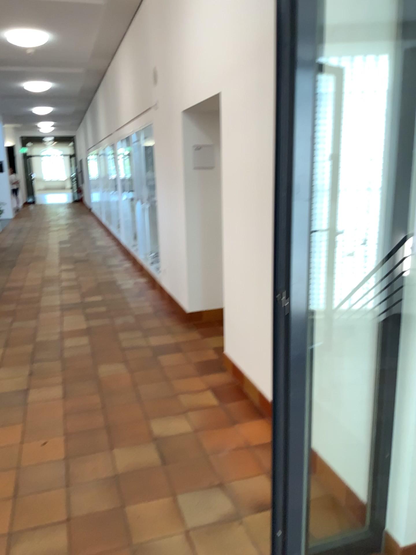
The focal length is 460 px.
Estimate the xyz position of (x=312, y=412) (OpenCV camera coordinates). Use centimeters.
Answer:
(54, 72, 237)

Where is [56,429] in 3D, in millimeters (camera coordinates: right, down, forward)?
(-959, 1003, 2930)

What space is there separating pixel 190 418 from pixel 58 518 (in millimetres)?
1062

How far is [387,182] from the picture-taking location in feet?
5.40

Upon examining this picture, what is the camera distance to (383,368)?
1687 mm

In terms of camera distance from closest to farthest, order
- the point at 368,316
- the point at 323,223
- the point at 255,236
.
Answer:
the point at 368,316 < the point at 323,223 < the point at 255,236

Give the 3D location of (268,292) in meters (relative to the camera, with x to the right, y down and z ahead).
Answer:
(0.37, 0.13, 2.75)

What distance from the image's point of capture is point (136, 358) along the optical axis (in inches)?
159

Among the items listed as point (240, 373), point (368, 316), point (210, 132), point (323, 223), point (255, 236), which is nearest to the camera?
point (368, 316)

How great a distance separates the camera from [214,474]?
2.47m

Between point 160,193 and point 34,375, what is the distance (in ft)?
7.26

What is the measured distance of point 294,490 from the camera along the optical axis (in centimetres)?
161

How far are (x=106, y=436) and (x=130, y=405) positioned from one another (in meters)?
0.38

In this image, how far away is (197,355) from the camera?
4062mm

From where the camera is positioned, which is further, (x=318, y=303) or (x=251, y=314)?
(x=251, y=314)

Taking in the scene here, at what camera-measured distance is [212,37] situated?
10.8 ft

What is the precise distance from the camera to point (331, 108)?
1.94m

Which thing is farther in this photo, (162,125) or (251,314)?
(162,125)

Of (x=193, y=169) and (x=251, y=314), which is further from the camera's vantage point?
(x=193, y=169)

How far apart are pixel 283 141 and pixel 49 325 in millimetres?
4104

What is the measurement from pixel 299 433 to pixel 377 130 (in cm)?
112

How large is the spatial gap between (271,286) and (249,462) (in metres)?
1.43

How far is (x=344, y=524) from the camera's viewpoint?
81.9 inches
